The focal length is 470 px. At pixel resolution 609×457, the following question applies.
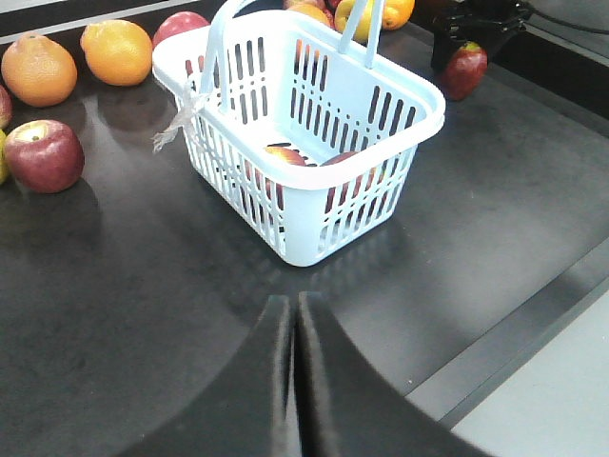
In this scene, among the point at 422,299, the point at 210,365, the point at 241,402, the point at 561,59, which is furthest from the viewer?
the point at 561,59

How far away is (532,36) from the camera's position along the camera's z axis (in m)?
0.735

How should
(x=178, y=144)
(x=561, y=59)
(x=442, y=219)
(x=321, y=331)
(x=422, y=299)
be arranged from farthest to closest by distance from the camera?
(x=561, y=59), (x=178, y=144), (x=442, y=219), (x=422, y=299), (x=321, y=331)

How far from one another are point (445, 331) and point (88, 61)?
0.590 meters

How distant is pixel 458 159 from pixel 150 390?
0.456 meters

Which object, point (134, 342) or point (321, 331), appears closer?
point (321, 331)

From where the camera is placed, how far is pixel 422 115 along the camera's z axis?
443 mm

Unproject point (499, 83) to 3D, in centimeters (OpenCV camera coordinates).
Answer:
(33.4, -21.2, 75.0)

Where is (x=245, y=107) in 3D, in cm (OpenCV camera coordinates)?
(-6.2, -14.3, 61.8)

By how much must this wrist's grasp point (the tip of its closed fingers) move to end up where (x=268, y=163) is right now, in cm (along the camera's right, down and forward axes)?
(-1.8, -7.0, 24.3)

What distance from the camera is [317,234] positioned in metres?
0.437

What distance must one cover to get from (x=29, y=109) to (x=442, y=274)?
0.597m

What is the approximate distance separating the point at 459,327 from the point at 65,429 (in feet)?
1.121

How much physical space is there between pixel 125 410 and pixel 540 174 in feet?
1.762

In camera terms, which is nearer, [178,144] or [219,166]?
[219,166]

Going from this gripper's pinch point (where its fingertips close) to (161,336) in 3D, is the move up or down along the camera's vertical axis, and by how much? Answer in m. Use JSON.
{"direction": "down", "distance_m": 0.079}

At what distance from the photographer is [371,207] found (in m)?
0.482

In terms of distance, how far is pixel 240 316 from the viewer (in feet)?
1.435

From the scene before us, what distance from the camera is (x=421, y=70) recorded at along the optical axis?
77.2 centimetres

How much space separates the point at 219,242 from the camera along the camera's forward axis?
501 millimetres

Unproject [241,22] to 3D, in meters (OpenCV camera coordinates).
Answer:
(-0.057, -0.217, 0.525)

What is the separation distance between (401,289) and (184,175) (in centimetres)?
29.3

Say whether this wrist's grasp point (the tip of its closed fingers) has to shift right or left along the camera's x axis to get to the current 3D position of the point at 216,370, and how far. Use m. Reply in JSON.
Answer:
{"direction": "left", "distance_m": 0.064}

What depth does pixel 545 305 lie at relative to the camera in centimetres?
42.7

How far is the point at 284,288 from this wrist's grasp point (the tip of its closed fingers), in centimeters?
34.2

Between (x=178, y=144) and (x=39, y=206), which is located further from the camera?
(x=178, y=144)

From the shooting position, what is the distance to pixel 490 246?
1.656 feet
